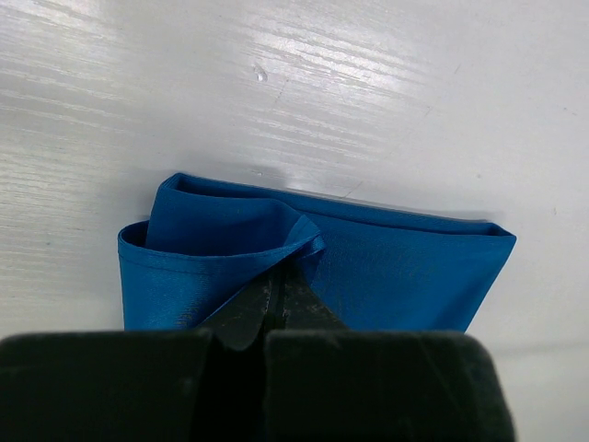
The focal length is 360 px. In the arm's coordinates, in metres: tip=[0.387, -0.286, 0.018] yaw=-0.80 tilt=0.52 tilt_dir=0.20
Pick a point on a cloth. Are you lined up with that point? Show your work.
Cloth: at (387, 269)
Going straight down, the gripper lands at: (280, 259)
Offset right in the picture ≈ 0.052 m
Offset up in the picture ≈ -0.014 m
Picture right, in the arm's axes = (cos(yaw), sin(yaw)) = (cos(-0.80), sin(-0.80)) = (0.697, -0.717)
Picture up, in the arm's axes = (-sin(yaw), cos(yaw)) = (0.717, 0.697)
Move = offset right × picture right + offset up × picture up = 0.052 × (0.697, -0.717) + (-0.014) × (0.717, 0.697) = (0.026, -0.047) m
New position = tip + move = (0.387, -0.286) + (0.026, -0.047) = (0.413, -0.333) m
Length of the move = √(0.026² + (-0.047)²) = 0.054 m
Lined up (within 0.02 m)? 0.054 ≥ 0.02, so no
